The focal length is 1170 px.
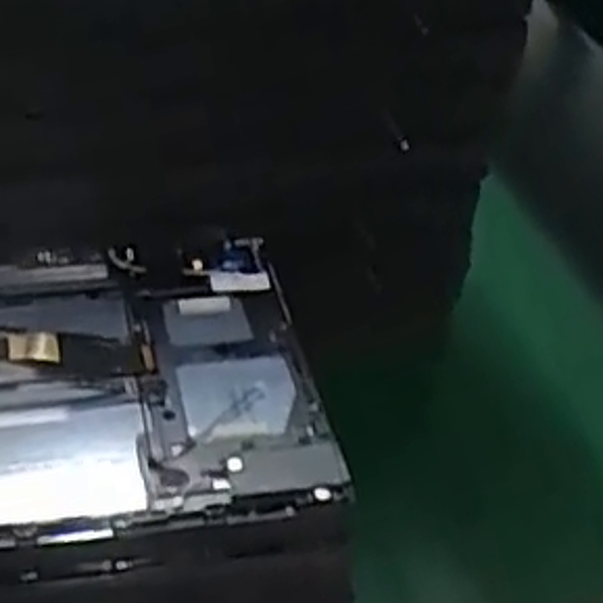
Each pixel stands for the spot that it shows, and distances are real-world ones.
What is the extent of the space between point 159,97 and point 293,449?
0.149 meters

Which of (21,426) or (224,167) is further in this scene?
(224,167)

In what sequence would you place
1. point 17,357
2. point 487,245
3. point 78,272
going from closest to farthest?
point 17,357 → point 78,272 → point 487,245

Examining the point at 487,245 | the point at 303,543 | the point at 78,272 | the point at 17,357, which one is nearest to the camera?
the point at 303,543

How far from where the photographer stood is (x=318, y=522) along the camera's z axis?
1.260 ft

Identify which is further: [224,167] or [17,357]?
[224,167]

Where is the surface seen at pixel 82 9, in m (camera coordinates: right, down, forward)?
(-0.082, -0.110, 0.433)

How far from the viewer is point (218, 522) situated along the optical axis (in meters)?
0.379

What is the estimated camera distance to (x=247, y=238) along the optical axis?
48.6cm

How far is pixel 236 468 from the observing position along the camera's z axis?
0.389 meters

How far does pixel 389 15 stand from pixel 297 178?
75 mm

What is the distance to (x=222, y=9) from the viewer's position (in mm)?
439

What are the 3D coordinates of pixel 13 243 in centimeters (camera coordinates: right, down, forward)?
(-11.8, -2.4, 47.3)

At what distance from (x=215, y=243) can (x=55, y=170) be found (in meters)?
0.072

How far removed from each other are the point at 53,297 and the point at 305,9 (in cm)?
14.9

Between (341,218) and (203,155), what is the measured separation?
0.065 m

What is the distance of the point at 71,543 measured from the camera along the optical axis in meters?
0.368

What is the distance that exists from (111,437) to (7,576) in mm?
67

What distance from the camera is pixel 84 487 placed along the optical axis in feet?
1.404

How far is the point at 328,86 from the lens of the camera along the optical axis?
18.25 inches

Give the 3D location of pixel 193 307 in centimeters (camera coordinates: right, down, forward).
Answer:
(-4.3, 0.2, 46.3)

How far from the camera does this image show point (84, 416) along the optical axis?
1.366 feet

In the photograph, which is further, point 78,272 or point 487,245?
point 487,245
